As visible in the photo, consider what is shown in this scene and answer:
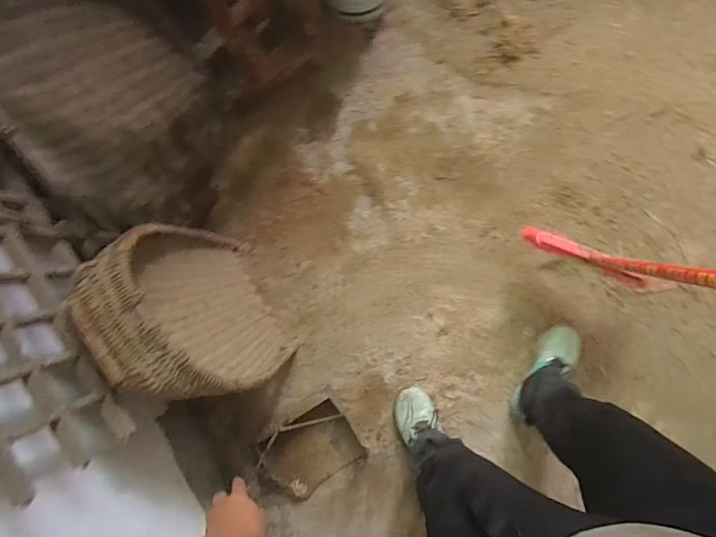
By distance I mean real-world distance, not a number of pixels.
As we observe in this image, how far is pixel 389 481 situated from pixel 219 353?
63.4cm

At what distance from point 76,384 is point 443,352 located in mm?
905

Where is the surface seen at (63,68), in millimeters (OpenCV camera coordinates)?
(-727, -500, 1120)

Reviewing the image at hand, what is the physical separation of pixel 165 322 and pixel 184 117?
0.70 m

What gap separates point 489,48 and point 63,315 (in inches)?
53.26

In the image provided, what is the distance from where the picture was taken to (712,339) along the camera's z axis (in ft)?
4.14

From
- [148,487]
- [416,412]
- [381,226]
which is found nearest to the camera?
[148,487]

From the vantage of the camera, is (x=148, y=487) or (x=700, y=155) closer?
(x=148, y=487)

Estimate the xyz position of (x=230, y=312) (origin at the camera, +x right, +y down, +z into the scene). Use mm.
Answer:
(-347, 119, 1237)

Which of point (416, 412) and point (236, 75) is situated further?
point (236, 75)

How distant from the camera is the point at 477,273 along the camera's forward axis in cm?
132.6

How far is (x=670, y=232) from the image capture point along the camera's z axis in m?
1.29

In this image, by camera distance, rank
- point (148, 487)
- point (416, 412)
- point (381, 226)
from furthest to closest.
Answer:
1. point (381, 226)
2. point (416, 412)
3. point (148, 487)

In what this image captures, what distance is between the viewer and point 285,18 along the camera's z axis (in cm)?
131.4

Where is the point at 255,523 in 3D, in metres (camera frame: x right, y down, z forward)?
(-0.144, 0.364, 0.647)

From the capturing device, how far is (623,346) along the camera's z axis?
4.244ft

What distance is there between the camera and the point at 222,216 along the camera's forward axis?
1.37 m

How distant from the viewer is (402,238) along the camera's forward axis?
1349mm

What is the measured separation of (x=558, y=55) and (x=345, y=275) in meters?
0.97

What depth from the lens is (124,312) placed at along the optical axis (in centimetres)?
81.5

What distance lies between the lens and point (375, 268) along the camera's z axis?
1.35 m

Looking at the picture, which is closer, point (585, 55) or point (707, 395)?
point (707, 395)

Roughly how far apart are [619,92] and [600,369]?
91.1cm
